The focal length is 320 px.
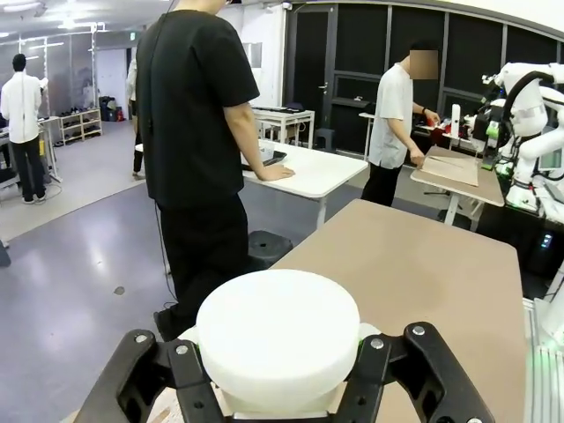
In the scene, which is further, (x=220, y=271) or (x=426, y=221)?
(x=220, y=271)

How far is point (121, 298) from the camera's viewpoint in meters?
1.805

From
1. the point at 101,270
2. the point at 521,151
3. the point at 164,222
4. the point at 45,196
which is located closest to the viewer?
the point at 164,222

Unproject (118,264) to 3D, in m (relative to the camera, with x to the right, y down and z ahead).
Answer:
(-1.196, 0.353, 2.122)

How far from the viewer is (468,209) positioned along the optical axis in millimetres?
2756

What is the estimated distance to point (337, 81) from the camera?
16.490 ft

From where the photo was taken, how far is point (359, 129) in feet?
16.677

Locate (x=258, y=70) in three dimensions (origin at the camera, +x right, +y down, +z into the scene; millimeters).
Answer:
(-299, -1937, 3930)

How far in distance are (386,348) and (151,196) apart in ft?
4.021

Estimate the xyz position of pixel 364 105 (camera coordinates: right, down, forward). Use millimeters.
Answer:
(1345, -1802, 4825)

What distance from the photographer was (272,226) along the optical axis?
286.5cm

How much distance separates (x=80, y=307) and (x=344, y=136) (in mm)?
4715

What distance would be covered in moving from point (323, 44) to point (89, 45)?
507.9 centimetres

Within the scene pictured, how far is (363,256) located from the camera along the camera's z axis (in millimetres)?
776

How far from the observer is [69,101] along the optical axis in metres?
5.540

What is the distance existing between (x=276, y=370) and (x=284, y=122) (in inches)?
157.12

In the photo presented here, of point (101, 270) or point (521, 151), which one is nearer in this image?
point (521, 151)

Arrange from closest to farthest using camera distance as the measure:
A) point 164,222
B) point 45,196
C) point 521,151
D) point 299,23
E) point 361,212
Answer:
point 361,212 < point 164,222 < point 521,151 < point 45,196 < point 299,23

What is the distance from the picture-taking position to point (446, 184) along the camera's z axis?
1.665m

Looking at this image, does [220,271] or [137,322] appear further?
[137,322]

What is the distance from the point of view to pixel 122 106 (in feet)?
22.261

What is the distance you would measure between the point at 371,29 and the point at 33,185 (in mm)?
5332

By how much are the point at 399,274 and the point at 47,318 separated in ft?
6.494
